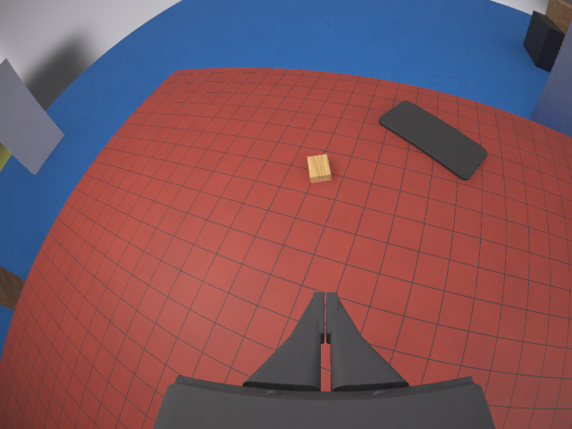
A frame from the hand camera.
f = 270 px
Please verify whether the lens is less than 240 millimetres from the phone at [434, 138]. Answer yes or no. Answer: no
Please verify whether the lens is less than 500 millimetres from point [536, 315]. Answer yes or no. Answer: yes
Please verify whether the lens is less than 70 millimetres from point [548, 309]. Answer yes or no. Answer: no
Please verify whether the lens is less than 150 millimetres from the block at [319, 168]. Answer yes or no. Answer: no
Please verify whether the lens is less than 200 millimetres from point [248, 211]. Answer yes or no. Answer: no
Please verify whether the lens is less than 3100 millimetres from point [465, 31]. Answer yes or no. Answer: yes
